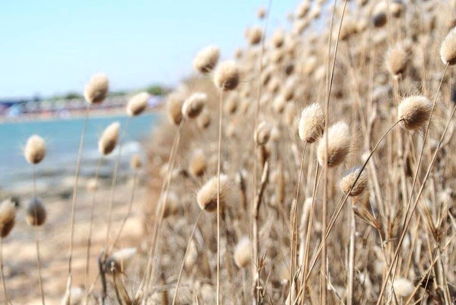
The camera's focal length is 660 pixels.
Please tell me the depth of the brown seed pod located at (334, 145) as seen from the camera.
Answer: 398 mm.
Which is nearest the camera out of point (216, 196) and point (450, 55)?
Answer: Point (450, 55).
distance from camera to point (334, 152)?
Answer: 399 mm.
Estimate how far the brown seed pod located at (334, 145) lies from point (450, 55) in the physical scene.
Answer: 111 mm.
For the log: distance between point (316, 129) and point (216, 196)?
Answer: 122 mm.
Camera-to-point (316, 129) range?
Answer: 412 mm.
